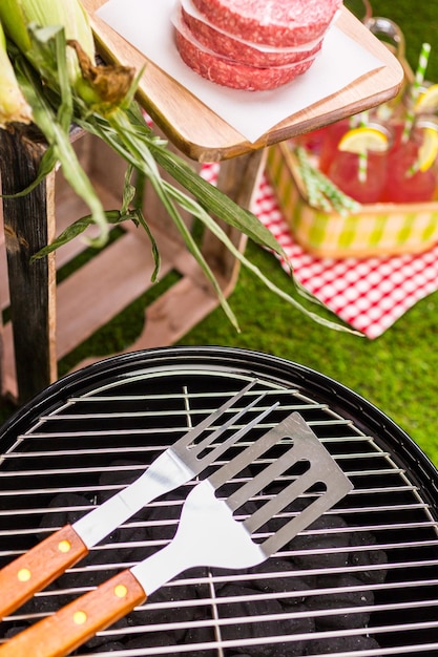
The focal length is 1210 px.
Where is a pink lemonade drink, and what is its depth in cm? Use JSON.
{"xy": [354, 178], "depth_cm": 148.2}
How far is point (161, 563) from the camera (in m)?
0.91
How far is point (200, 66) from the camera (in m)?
1.05
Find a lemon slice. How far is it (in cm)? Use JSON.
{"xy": [363, 141], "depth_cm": 141.3}
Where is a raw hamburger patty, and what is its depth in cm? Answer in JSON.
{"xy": [234, 68], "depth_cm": 104.2}
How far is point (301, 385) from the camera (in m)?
1.04
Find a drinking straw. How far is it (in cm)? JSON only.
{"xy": [416, 90], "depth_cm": 145.3}
